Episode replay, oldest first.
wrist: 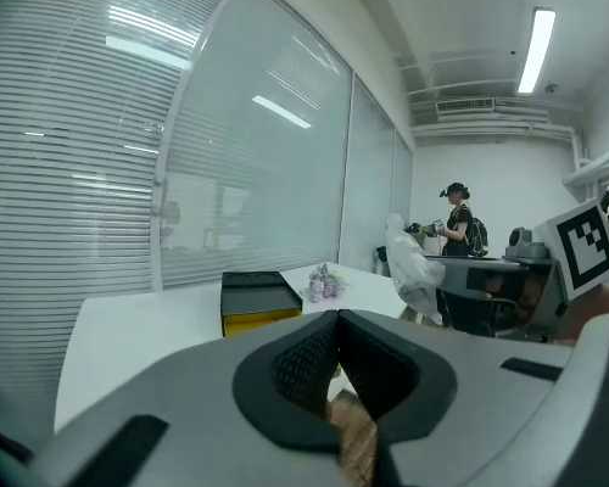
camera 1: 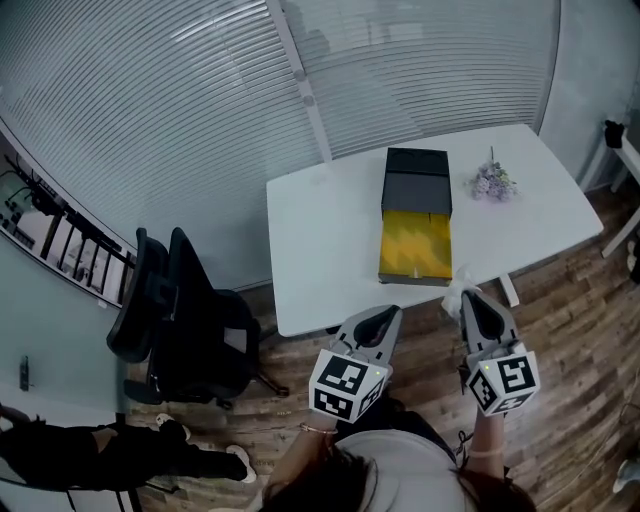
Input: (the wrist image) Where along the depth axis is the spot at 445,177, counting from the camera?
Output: Close to 2.467 m.
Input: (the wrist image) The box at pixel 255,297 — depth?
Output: The box at pixel 255,297 sits about 0.505 m away.
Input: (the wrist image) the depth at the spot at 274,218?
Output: About 0.882 m.
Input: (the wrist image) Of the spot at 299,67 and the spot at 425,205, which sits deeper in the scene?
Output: Looks like the spot at 425,205.
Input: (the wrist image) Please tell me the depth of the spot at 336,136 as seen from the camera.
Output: Roughly 1.109 m.
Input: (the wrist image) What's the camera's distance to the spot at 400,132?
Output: The camera is 1.985 m from the spot at 400,132.
